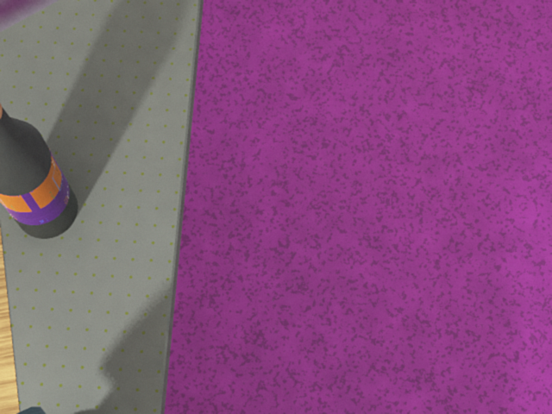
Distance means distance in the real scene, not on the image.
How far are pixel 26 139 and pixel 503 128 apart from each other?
1236mm

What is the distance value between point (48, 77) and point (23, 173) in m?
0.22

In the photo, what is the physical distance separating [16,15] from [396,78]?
1.69 meters

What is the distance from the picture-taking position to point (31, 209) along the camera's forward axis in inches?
33.46

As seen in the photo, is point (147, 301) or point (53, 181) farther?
point (147, 301)

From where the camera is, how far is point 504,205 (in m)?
1.79

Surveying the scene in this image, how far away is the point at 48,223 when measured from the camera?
892 mm

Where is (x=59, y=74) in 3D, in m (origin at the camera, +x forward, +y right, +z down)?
(0.985, -0.219, -0.134)

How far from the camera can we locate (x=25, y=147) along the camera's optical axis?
2.561 ft

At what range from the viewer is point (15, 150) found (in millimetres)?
773

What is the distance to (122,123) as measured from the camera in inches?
38.03

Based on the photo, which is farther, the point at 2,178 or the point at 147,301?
the point at 147,301

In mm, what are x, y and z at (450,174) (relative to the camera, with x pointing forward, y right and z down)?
(1810, 324, -60)

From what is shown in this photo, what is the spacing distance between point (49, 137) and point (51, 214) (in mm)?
114

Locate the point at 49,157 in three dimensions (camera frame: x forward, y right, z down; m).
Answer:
(0.821, -0.191, -0.042)

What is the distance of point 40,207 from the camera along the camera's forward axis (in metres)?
0.85

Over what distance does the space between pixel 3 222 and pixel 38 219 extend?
0.07 meters

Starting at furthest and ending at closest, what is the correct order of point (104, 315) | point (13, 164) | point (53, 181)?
point (104, 315) > point (53, 181) > point (13, 164)

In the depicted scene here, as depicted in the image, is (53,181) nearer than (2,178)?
No

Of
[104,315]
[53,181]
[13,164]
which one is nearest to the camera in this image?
[13,164]

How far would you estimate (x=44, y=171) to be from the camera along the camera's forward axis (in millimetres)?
813

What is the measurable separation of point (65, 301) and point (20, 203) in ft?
0.38

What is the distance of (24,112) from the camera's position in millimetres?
971
